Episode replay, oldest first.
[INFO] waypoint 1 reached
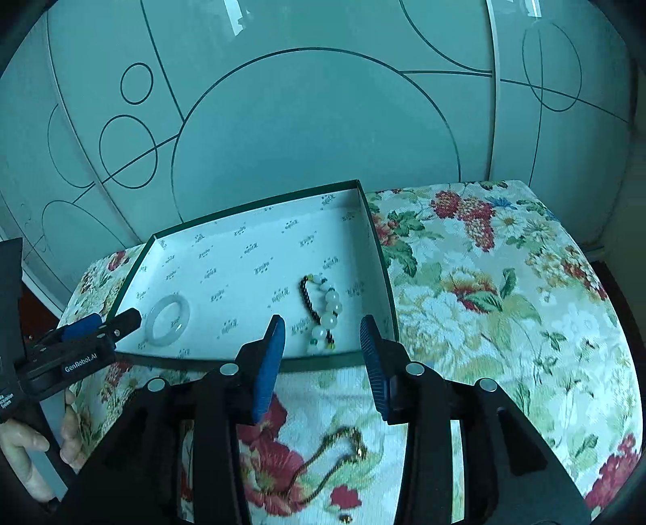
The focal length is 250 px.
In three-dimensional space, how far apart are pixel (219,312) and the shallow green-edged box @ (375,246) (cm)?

16.9 centimetres

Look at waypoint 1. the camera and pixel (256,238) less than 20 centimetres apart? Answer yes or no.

no

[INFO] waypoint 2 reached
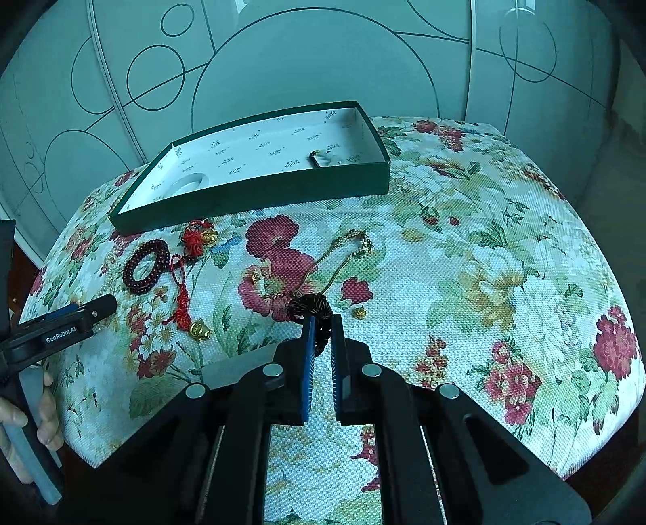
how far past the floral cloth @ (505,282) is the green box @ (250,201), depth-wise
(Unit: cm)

7.4 centimetres

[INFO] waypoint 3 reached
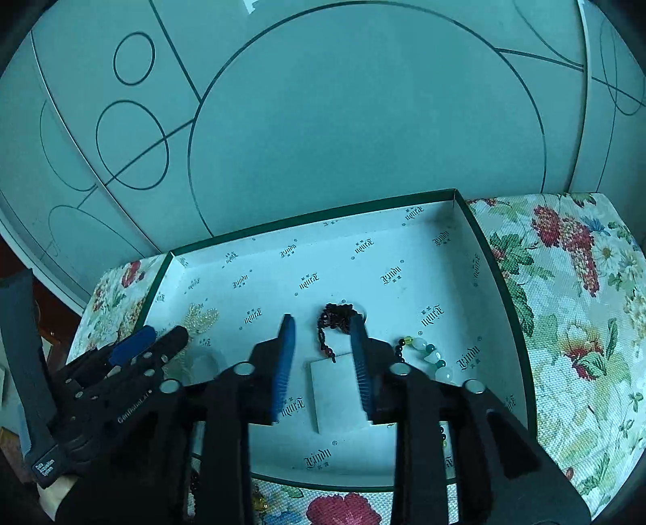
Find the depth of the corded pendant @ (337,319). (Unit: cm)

18.1 centimetres

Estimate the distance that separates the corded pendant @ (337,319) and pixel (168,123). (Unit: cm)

28.6 centimetres

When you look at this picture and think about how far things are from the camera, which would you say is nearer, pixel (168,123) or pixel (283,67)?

pixel (283,67)

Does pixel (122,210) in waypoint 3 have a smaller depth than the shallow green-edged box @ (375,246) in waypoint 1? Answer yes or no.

no

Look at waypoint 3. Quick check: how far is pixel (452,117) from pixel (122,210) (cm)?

50.9 centimetres

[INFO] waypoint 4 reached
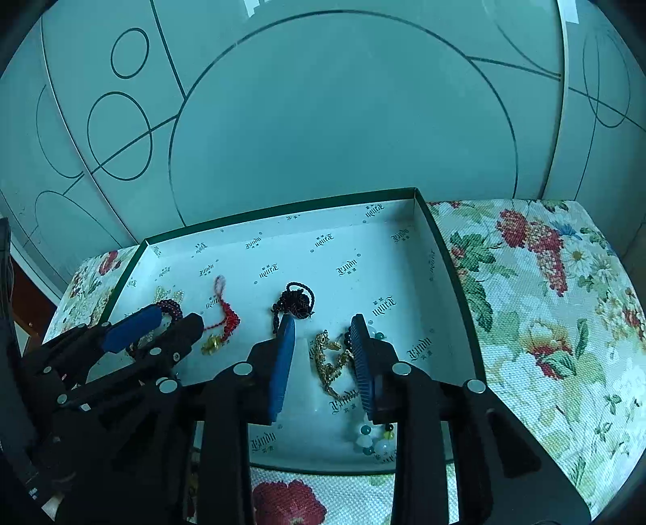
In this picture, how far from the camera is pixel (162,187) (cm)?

30.0 centimetres

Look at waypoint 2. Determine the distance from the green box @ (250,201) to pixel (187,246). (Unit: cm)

7.3 centimetres

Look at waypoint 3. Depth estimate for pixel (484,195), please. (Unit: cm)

26.3 centimetres

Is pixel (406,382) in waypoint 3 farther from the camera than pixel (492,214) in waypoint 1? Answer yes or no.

no

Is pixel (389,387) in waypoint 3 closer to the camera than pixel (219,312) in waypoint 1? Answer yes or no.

yes

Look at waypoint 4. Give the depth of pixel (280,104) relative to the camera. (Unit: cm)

22.0 centimetres

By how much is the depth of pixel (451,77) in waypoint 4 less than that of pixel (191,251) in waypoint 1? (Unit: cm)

15.0 centimetres

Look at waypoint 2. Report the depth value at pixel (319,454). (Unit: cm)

10.2 centimetres

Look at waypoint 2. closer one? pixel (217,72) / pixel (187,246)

pixel (187,246)

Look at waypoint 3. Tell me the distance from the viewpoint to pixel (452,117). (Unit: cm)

19.9 centimetres

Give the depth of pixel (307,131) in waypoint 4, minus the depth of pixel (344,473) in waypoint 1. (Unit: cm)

12.4 centimetres

